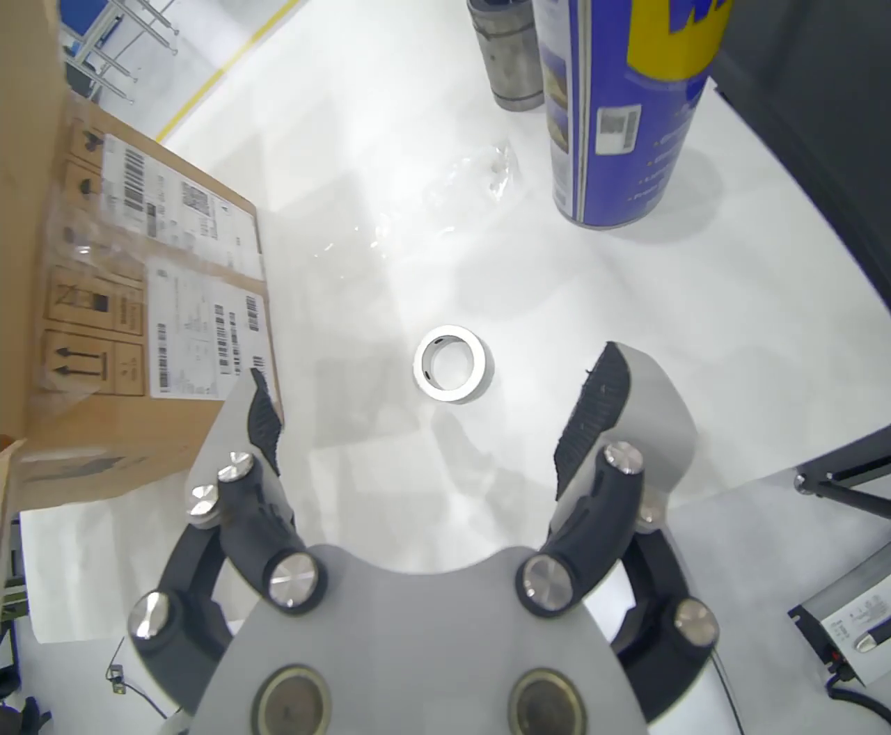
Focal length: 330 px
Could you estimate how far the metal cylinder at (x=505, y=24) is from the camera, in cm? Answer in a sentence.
The metal cylinder at (x=505, y=24) sits 17.3 cm from the camera.
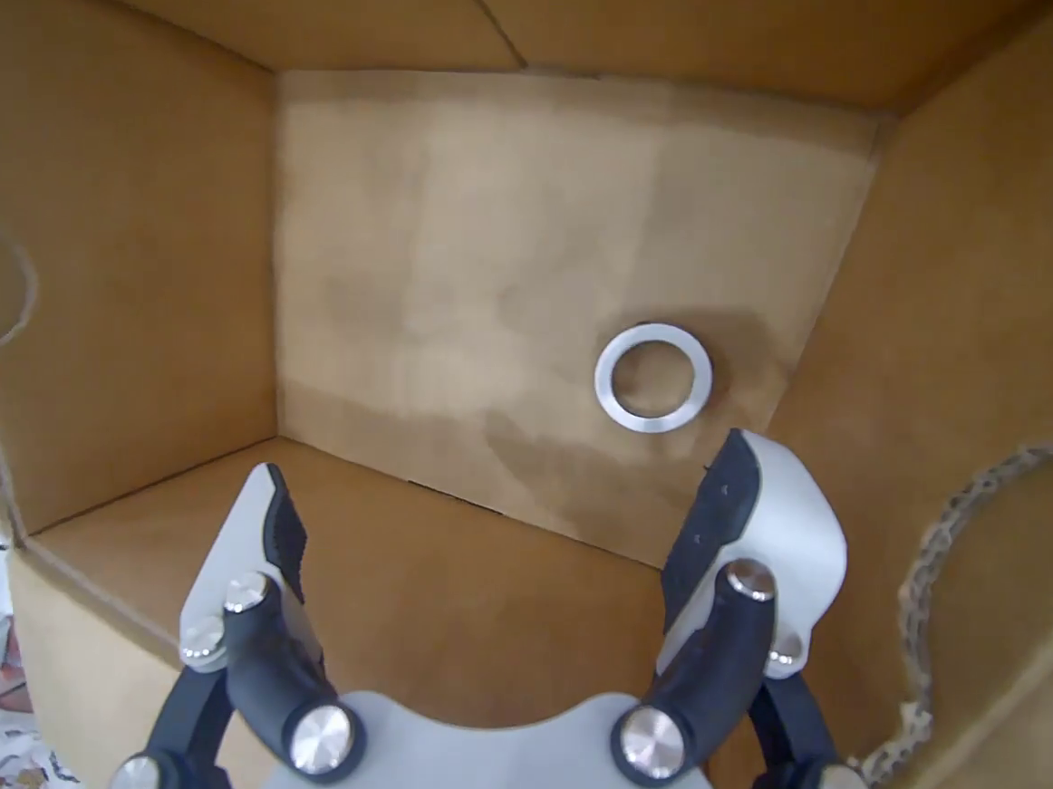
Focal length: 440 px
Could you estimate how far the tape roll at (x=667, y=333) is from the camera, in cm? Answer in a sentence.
The tape roll at (x=667, y=333) sits 19.1 cm from the camera.
